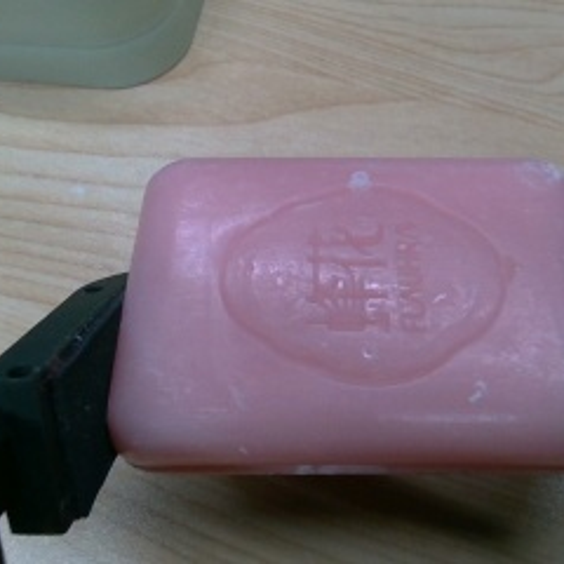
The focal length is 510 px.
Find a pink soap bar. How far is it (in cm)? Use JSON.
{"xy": [363, 311], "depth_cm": 7.2}
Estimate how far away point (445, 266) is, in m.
0.07
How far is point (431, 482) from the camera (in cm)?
10.0
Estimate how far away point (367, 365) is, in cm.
7.0
